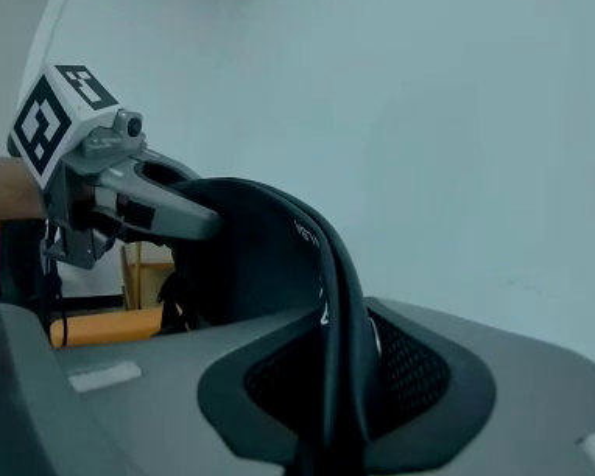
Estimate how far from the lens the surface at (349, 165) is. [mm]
473
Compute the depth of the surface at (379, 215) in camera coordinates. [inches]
17.0
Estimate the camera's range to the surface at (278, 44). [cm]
65.5
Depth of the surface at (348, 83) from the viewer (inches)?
17.8
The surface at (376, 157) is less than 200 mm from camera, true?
Nope
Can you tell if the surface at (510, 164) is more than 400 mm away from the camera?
Nope
